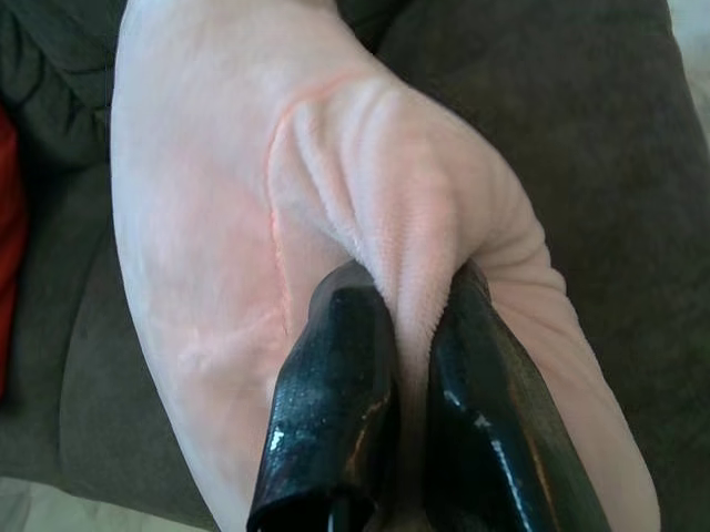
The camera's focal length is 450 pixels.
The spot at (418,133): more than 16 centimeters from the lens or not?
no

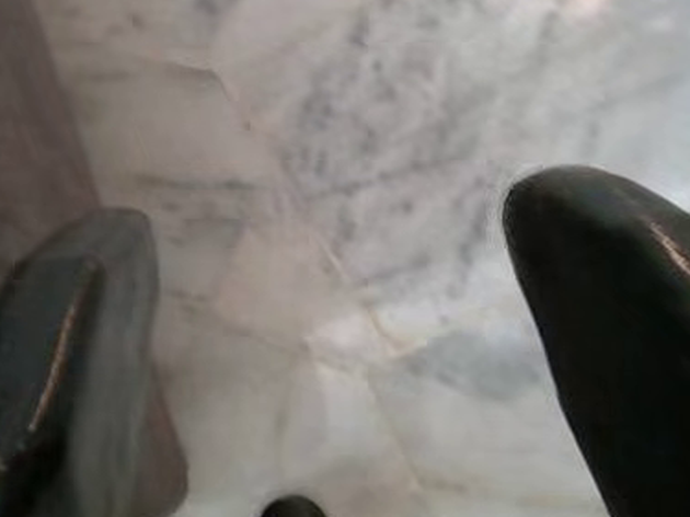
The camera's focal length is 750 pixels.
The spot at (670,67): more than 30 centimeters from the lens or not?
yes

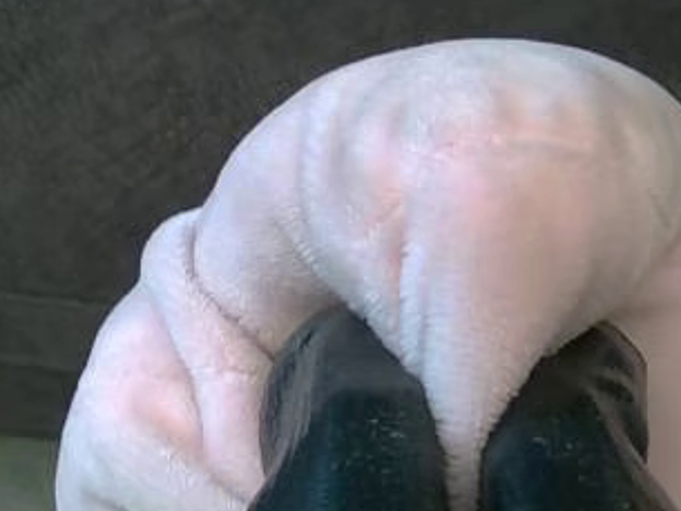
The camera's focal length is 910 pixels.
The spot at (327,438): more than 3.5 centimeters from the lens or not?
yes

